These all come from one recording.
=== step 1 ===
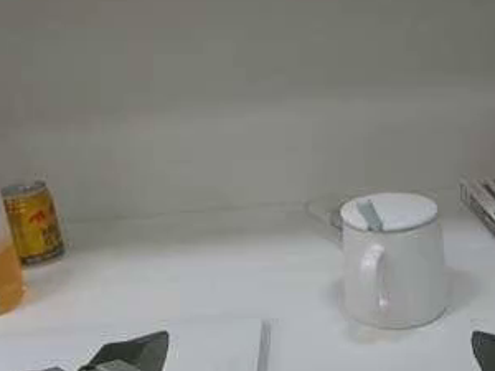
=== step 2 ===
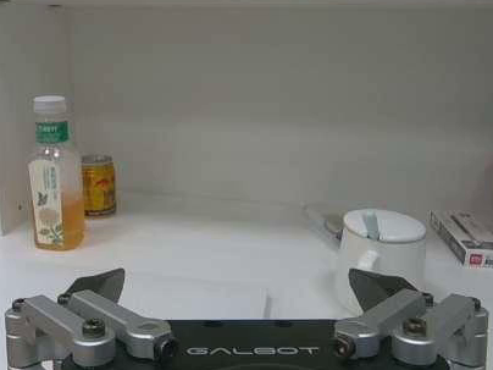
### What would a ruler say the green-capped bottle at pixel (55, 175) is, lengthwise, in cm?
20.6 cm

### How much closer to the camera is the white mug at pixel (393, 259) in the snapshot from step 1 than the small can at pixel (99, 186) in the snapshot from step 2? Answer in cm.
20.8 cm

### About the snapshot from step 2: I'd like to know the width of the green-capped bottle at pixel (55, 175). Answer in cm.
6.8 cm

